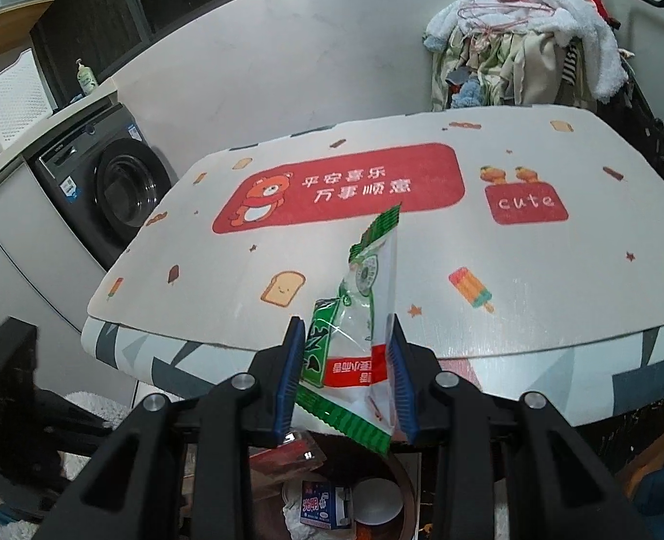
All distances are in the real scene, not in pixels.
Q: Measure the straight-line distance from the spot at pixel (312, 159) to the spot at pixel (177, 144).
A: 42.7 inches
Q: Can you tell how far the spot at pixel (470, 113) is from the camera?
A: 18.8 inches
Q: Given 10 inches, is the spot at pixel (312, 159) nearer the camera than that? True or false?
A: false
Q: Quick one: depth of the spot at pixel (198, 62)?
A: 37.4 inches
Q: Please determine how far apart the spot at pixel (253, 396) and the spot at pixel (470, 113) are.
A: 23.6 inches
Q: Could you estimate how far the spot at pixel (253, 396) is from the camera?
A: 3.1 inches
